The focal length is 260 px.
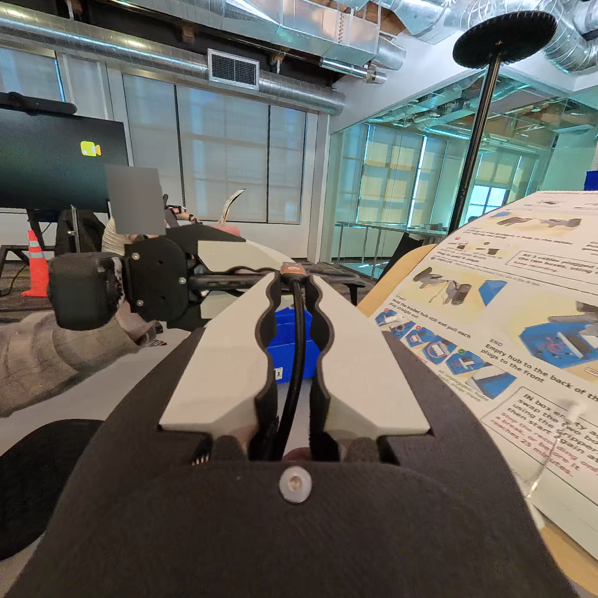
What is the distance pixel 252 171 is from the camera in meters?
4.97

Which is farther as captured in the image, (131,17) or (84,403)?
(131,17)

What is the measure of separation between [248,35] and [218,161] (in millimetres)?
2179

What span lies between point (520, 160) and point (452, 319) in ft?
21.51

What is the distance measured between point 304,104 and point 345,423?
534.5 centimetres

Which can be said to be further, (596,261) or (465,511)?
(596,261)

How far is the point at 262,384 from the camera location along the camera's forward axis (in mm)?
73

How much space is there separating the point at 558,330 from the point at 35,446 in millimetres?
650

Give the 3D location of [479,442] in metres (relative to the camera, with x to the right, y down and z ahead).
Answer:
(0.041, 0.033, 0.061)

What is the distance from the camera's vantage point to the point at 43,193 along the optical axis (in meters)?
2.81

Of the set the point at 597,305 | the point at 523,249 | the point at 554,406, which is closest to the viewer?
the point at 554,406

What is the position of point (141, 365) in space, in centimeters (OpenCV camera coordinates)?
(-36.7, 15.4, 60.3)

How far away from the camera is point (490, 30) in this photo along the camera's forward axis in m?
1.25

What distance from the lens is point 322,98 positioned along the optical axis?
4.29 meters

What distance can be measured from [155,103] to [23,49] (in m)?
1.51

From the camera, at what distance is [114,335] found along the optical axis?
0.29 metres

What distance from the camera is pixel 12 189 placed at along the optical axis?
2.72m

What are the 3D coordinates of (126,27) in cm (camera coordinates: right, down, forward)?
(-226.8, -354.0, 348.0)

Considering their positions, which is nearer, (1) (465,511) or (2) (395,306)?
(1) (465,511)

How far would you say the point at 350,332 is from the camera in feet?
0.31

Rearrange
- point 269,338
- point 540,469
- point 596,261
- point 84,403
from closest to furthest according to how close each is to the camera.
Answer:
1. point 269,338
2. point 540,469
3. point 596,261
4. point 84,403

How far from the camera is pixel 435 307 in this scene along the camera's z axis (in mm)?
335

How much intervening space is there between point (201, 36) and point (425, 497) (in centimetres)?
537.9
